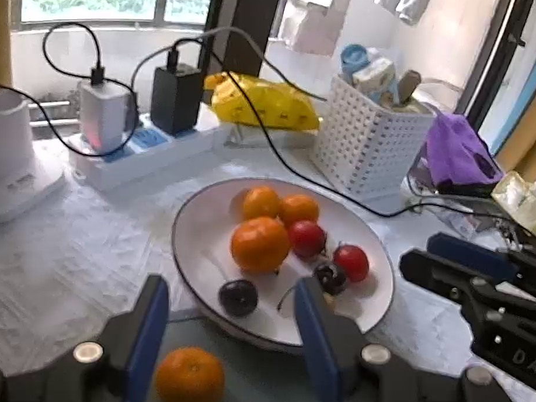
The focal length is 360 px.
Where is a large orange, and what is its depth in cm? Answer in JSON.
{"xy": [261, 240], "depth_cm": 24.9}
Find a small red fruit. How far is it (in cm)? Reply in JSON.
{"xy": [349, 256], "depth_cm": 26.7}
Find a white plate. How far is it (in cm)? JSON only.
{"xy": [203, 224], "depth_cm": 28.7}
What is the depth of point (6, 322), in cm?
19.2
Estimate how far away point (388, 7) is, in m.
1.37
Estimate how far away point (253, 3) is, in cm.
40.8
